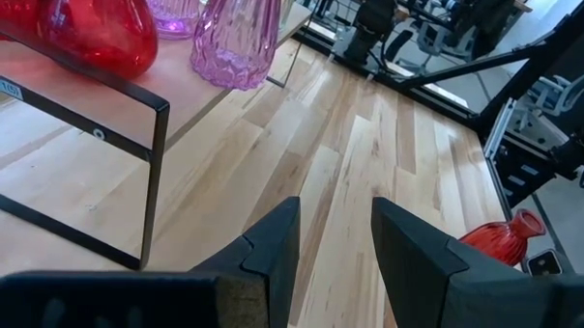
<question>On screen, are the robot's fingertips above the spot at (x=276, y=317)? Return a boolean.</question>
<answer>True</answer>
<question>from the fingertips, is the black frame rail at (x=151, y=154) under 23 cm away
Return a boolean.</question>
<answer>True</answer>
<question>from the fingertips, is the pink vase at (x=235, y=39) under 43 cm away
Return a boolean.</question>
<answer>True</answer>
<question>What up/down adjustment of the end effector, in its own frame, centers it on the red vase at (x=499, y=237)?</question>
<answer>Down 17.7 cm</answer>
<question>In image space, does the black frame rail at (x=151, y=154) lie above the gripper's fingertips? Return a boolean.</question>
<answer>True</answer>
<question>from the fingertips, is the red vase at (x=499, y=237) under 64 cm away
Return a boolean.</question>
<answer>True</answer>
